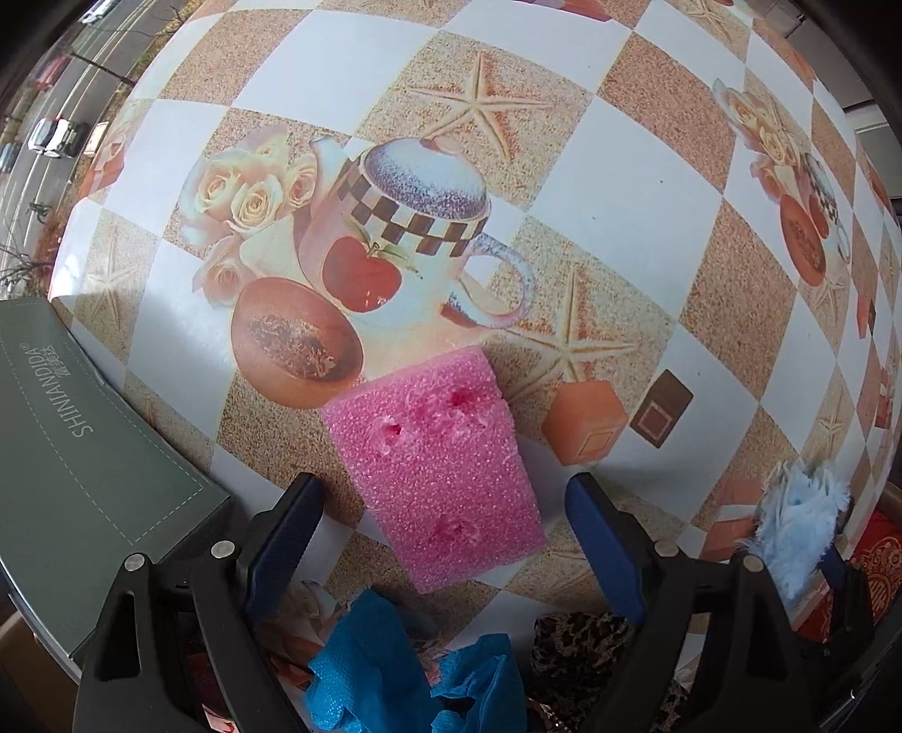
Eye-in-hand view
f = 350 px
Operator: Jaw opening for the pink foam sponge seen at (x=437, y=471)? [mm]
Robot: Approximately 48 mm
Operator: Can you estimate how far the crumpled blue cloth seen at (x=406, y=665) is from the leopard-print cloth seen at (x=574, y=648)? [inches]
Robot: Approximately 2.8 in
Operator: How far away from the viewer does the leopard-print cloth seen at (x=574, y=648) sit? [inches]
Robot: Approximately 4.3 in
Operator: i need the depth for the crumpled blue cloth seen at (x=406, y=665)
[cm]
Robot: Approximately 9.8 cm
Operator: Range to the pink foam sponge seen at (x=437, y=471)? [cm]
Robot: Approximately 9.4 cm
